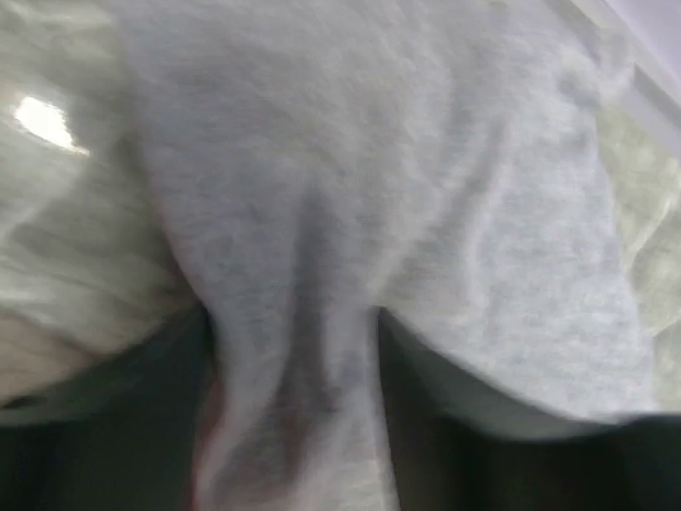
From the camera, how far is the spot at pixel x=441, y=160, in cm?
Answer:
Maybe 17.8 centimeters.
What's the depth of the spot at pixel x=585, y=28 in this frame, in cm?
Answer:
Around 20.2 centimeters.
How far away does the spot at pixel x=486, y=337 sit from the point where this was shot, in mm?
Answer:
Its depth is about 197 millimeters.
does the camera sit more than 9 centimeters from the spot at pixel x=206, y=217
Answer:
Yes.
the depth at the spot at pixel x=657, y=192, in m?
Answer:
It's 0.244 meters away.
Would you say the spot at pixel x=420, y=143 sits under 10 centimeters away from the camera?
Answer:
No.
